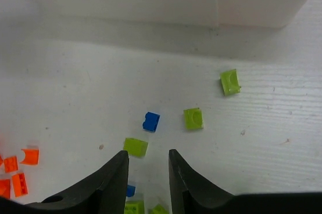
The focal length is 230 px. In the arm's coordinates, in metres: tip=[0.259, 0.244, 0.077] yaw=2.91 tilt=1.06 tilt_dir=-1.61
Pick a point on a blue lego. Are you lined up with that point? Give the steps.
Blue lego: at (150, 121)
Going straight down, the gripper lands at: (171, 155)
Gap right in the image: about -0.015 m
Gap up in the image: about 0.029 m
Image right, in the arm's axes = (cos(yaw), sin(yaw)) = (cos(2.91), sin(2.91)) = (-0.973, 0.230)
Image up, in the arm's axes = (-sin(yaw), cos(yaw)) = (-0.230, -0.973)
Move = gap right * image right + gap up * image up = -0.015 * (-0.973, 0.230) + 0.029 * (-0.230, -0.973) = (0.008, -0.032) m
Target = tip + move = (0.259, 0.244) + (0.008, -0.032) = (0.267, 0.212) m
Distance to move = sqrt(0.008^2 + (-0.032)^2) = 0.033 m
Lined up (within 0.02 m)? 0.033 >= 0.02, so no
